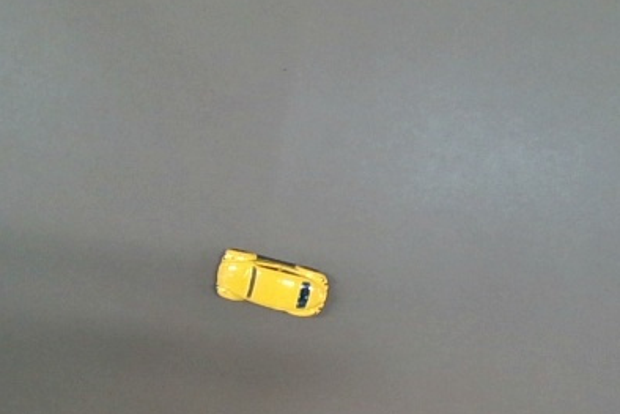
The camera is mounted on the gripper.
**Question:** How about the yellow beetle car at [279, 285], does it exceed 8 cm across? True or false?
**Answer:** false

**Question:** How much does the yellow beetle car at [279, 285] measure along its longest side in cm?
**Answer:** 10.2

